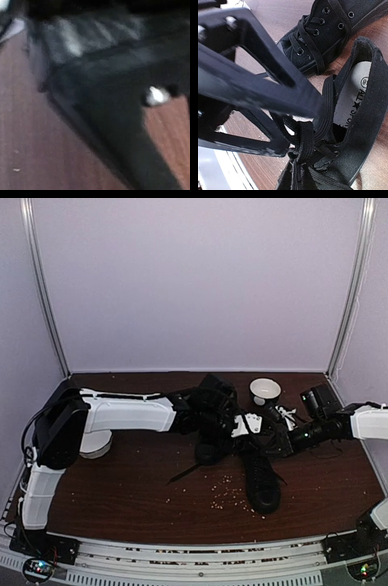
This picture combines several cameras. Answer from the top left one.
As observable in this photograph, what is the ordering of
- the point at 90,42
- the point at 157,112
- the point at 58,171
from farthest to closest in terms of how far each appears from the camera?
the point at 58,171, the point at 157,112, the point at 90,42

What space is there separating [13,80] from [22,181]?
15.6 centimetres

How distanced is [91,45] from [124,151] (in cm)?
2.5

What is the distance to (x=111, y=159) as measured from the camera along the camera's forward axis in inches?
2.68

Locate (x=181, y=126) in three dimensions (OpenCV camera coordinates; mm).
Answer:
(69, 25, 226)

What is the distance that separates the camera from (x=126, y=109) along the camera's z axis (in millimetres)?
63

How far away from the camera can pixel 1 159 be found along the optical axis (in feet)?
1.06

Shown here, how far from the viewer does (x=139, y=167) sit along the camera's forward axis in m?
0.07

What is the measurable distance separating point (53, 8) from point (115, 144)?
0.03 m

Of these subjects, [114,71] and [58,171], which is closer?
[114,71]

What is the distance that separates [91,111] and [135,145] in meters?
0.01

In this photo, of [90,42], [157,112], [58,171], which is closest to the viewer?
[90,42]

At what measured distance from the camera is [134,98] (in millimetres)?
63

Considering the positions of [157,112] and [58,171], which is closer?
[157,112]

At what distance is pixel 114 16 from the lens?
0.198 feet

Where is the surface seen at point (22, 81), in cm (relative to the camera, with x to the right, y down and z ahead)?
(-9.4, -1.9, 38.0)

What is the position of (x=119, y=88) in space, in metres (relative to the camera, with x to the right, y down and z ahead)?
(0.005, -0.001, 0.061)

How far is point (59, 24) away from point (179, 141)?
18.5 cm

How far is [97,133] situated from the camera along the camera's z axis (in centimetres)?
6.3

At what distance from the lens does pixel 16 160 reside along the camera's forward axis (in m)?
0.31

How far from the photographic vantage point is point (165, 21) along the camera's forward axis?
6.3 centimetres

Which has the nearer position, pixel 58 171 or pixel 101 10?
pixel 101 10
